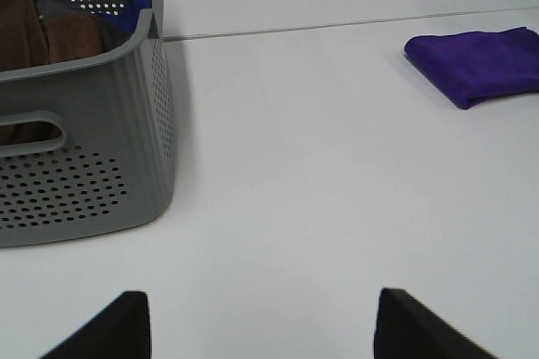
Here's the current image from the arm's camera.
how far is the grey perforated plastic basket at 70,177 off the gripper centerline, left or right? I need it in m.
0.156 meters left.
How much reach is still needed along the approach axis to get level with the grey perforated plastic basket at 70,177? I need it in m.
~0.266 meters.
